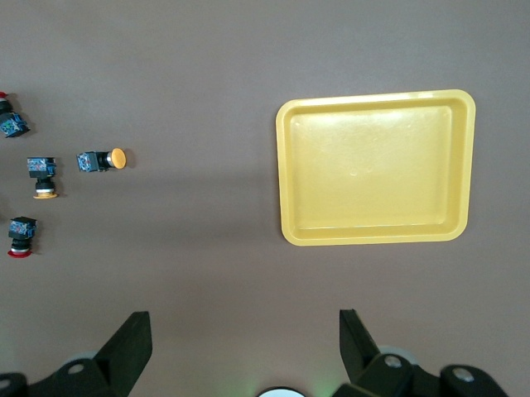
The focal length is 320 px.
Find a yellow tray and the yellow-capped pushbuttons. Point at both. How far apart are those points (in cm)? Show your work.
Yellow tray: at (373, 166), depth ≈ 58.6 cm
Yellow-capped pushbuttons: at (41, 176), depth ≈ 60.4 cm
Difference in the image plane ≈ 62.3 cm
Depth difference = 60.4 − 58.6 = 1.8 cm
Total distance = √(difference in the image plane² + depth difference²) = √(62.3² + 1.8²) = 62.3 cm
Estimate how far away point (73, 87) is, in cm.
59.2
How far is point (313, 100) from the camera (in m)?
0.55
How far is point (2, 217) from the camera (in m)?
0.66
